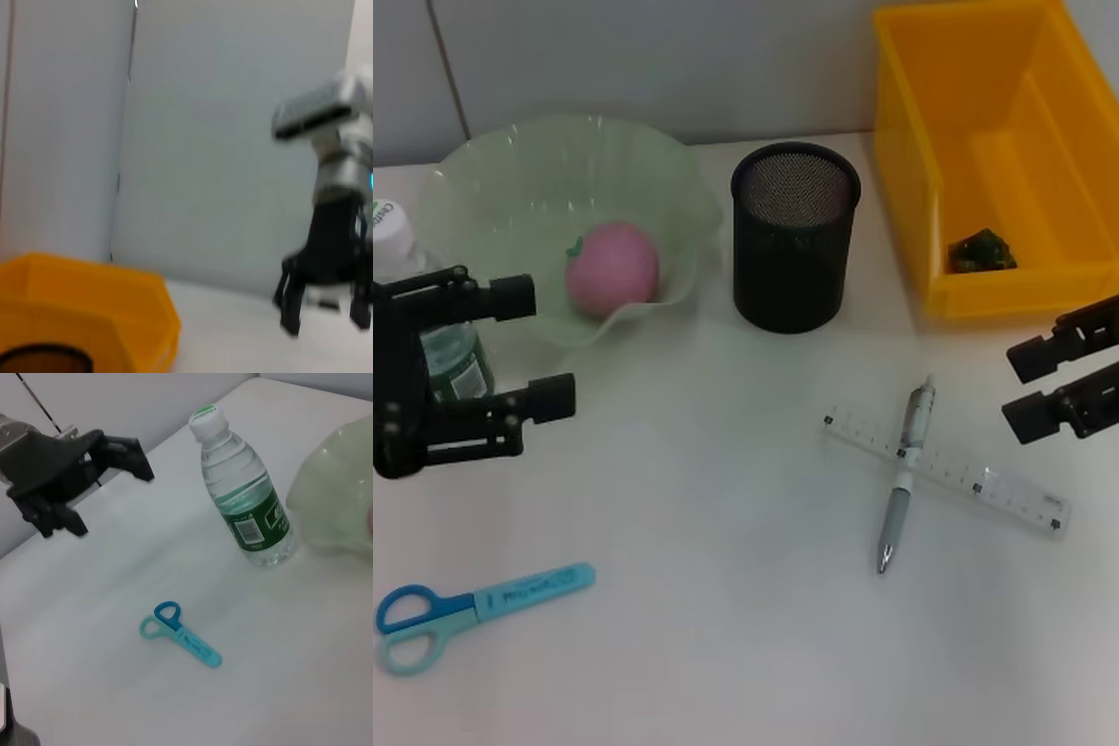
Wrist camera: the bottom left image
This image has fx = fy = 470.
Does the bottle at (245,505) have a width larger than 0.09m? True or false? False
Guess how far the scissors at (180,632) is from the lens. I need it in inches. Roughly 19.2in.
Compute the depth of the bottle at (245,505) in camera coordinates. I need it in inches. Estimated at 17.8in.
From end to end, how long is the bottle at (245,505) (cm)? close to 17.7cm
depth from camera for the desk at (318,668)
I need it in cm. Looks like 39.3cm.
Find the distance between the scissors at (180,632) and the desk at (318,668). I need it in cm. They're about 14.9cm apart.
